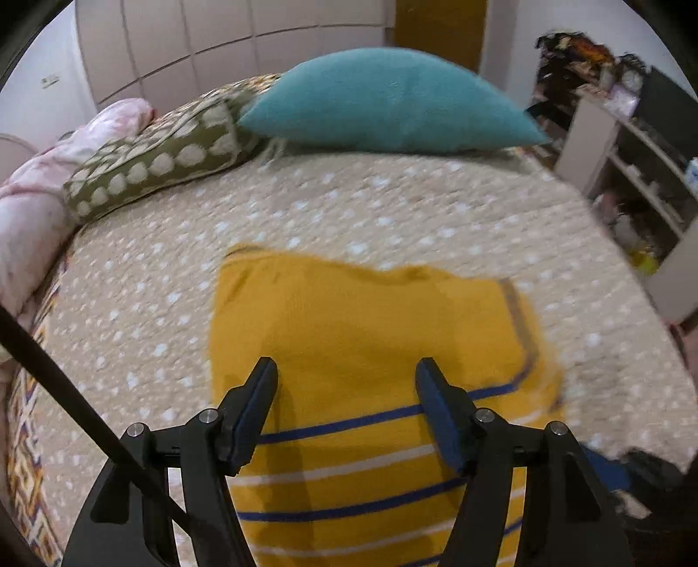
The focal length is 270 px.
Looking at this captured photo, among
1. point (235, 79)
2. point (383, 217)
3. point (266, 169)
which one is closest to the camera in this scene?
point (383, 217)

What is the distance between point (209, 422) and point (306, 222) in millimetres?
234

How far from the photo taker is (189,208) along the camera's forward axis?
30.4 centimetres

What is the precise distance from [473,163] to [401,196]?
0.397 feet

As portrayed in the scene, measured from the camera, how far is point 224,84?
1.228 m

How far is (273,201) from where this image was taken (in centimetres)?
29.3

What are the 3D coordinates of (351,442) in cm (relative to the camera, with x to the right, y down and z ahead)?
(0.2, 6.5, 10.4)

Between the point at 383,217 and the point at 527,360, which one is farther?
the point at 383,217

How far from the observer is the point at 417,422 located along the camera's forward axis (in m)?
0.107

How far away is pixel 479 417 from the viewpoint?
0.071 metres

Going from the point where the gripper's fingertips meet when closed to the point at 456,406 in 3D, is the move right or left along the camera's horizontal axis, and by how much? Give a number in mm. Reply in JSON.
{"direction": "right", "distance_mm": 37}

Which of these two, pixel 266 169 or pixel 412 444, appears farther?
pixel 266 169

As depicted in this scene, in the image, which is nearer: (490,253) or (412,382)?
(412,382)

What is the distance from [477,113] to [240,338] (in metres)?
0.370

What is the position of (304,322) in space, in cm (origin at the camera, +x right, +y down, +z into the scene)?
(-2.2, 1.5, 13.6)

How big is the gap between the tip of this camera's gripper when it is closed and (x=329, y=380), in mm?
14

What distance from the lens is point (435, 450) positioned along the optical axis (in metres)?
0.099

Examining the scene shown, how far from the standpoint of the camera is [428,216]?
0.268 m

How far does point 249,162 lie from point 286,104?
0.125m

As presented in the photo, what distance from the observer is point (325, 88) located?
25.1 centimetres

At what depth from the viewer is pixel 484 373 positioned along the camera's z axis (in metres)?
0.124

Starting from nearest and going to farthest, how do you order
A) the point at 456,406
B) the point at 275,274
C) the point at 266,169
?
the point at 456,406, the point at 275,274, the point at 266,169

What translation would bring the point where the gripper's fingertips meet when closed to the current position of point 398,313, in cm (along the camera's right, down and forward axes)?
(2.8, -2.4, 1.6)

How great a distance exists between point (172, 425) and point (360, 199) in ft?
0.931

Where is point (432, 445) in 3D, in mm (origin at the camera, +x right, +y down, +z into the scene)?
(38, 67, 100)

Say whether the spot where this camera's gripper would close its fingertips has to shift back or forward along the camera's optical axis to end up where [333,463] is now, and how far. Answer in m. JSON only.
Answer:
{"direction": "back", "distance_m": 0.032}

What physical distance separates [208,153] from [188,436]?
35.9cm
